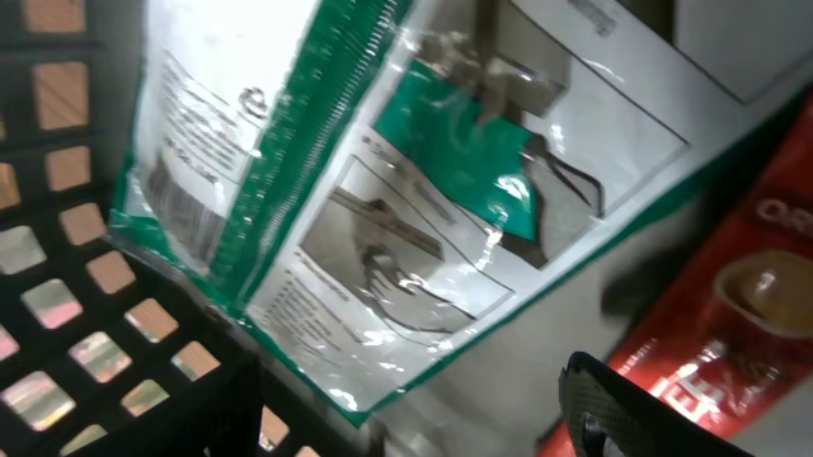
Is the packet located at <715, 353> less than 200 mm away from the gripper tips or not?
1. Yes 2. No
1

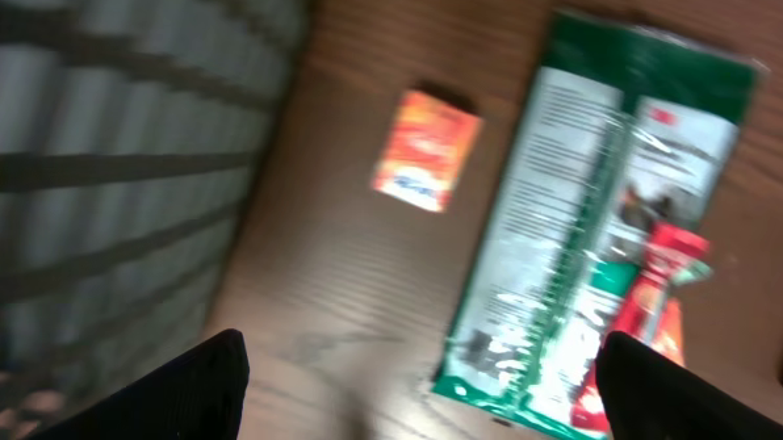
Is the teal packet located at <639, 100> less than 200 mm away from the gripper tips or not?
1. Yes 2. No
2

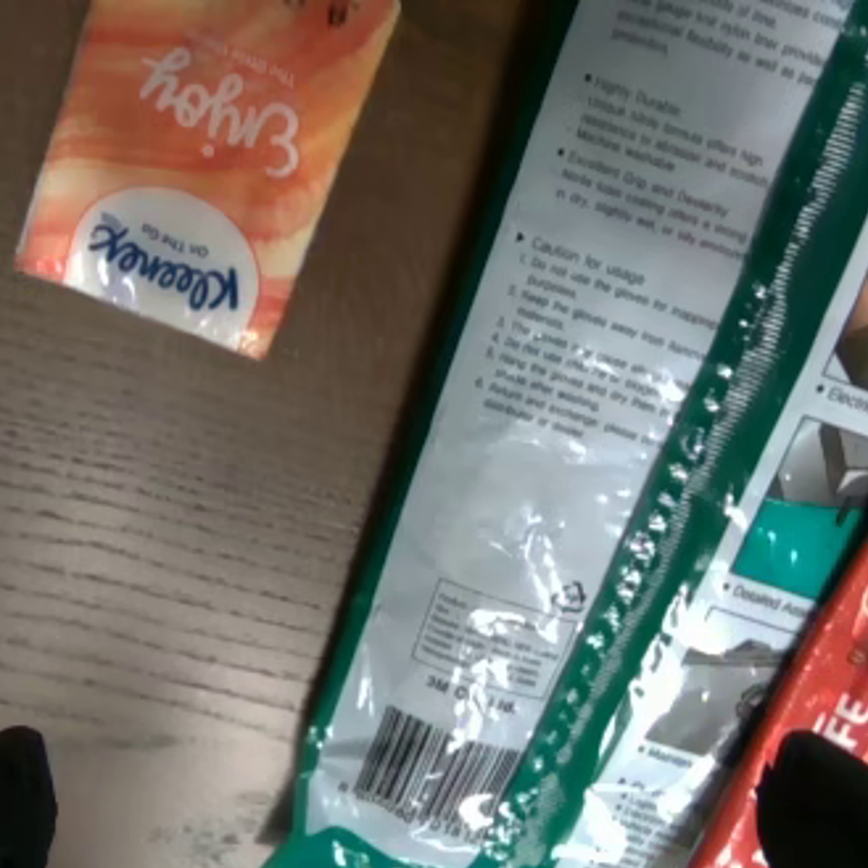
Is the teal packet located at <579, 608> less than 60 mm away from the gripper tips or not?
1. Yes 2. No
2

